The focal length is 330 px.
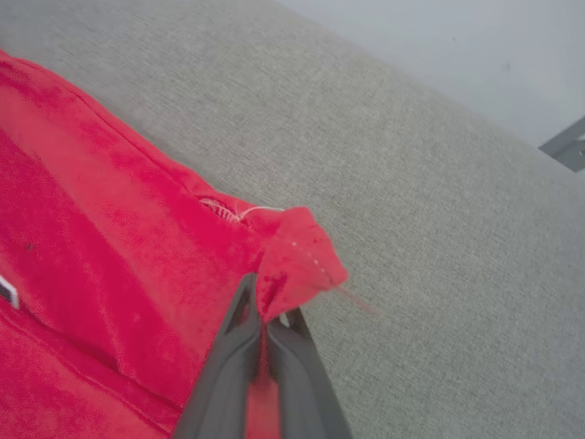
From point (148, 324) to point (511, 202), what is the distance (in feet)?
0.85

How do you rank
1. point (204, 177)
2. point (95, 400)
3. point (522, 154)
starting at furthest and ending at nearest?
1. point (522, 154)
2. point (204, 177)
3. point (95, 400)

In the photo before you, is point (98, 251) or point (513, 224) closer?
point (98, 251)

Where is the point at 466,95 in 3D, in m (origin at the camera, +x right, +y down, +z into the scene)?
(0.215, -0.154, 0.433)

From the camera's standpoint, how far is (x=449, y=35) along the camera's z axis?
38.2 cm

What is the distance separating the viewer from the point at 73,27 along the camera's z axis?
0.702ft

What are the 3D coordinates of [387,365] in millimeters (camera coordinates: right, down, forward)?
(52, 80, 187)

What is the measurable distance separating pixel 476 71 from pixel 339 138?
0.27 meters

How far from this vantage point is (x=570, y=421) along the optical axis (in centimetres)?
20.7

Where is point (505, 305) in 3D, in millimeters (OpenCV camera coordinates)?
(134, 55, 222)

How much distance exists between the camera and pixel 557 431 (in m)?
0.20

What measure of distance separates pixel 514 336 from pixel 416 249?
0.08 meters

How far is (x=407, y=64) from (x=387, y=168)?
261 mm

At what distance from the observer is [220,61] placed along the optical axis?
23.5 centimetres

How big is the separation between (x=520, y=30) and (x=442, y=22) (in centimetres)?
7.5

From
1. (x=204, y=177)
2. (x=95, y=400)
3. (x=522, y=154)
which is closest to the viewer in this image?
(x=95, y=400)

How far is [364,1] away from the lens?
15.16 inches

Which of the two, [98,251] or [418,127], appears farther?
[418,127]

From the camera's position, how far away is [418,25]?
38.5 centimetres

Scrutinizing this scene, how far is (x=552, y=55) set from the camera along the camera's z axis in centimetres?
35.8

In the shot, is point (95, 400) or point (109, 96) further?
point (109, 96)

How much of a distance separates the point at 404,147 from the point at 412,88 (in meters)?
0.06

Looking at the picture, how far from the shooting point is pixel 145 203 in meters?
0.17
